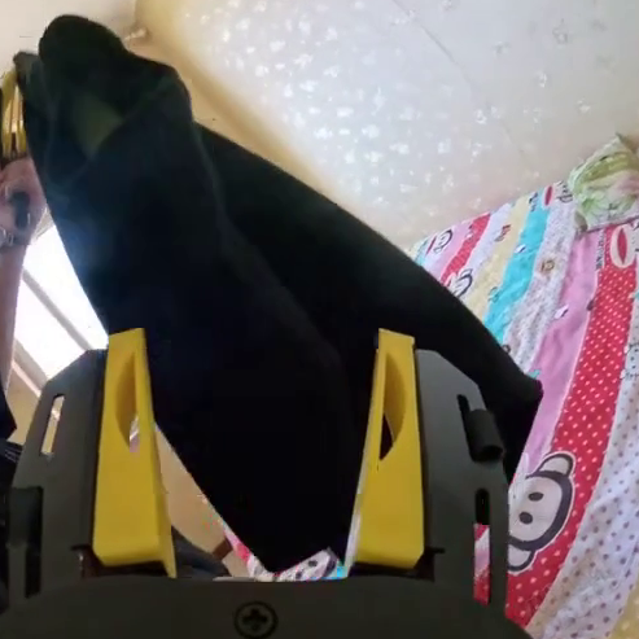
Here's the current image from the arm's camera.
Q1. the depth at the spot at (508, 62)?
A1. 97.1 centimeters

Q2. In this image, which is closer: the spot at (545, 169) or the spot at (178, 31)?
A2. the spot at (545, 169)

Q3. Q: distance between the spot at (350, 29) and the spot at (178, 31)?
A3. 117.6 centimeters

